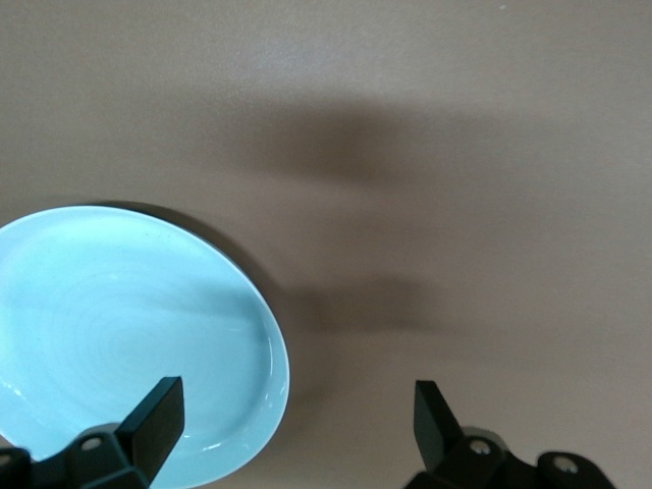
Give me the range from the camera to pixel 413,100. Tell me briefly.

Seen from the camera, pixel 413,100 lies at a depth of 18.3 centimetres.

I'd like the distance from the camera to pixel 246,238. Tell me briefly.

Pixel 246,238 has a depth from the camera of 20.7 centimetres.

Estimate the distance that separates pixel 160,216 and pixel 427,262. Tell me briefly.

The 3D distance between pixel 160,216 and pixel 427,262 comes to 14.2 centimetres.

